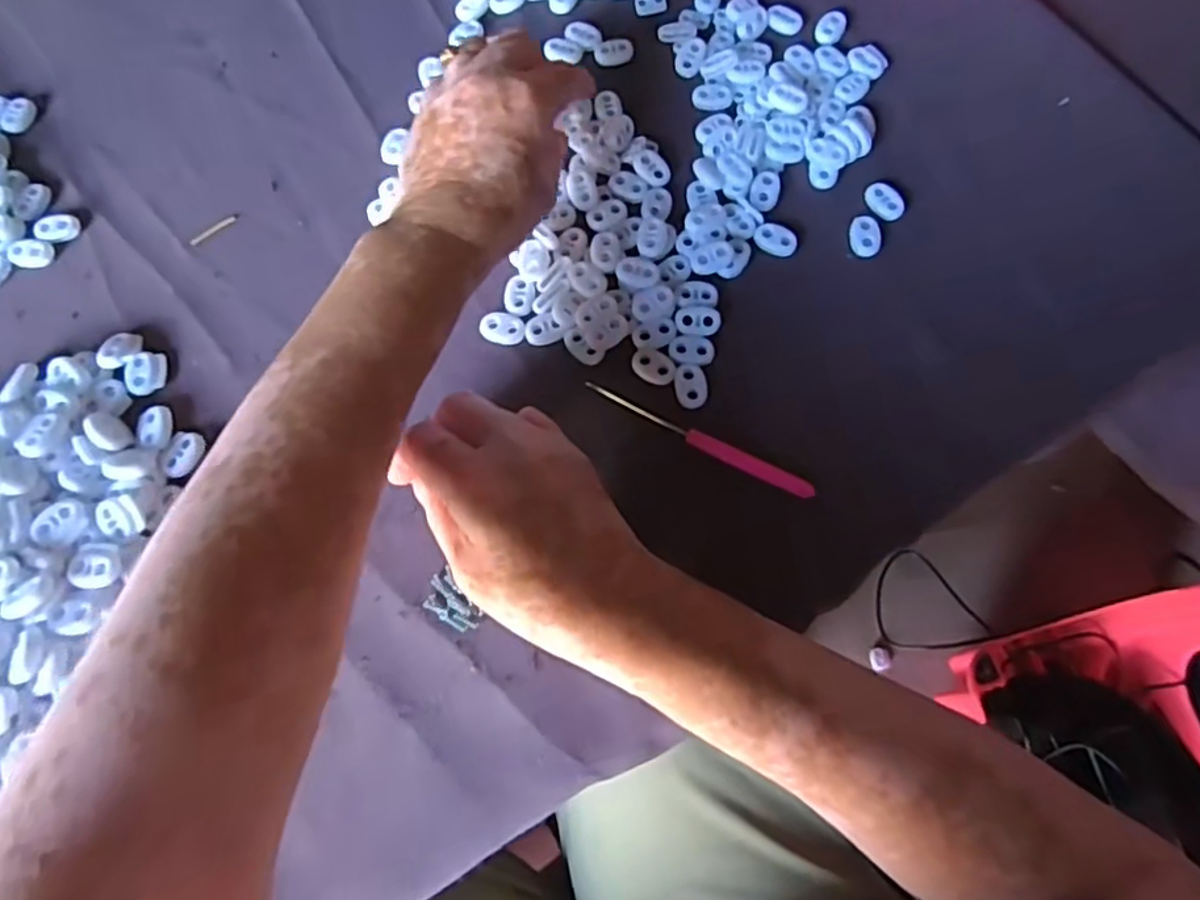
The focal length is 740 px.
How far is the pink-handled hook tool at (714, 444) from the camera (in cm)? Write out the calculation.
Opposite edges: (588, 388), (815, 494)
True span across the view ≈ 11.8 cm
Apparent span = √((815 − 588)² + (494 − 388)²) = 251 px
Distance = focal length × true span ÷ apparent span = 740 × 11.8 ÷ 251 = 34.8 cm
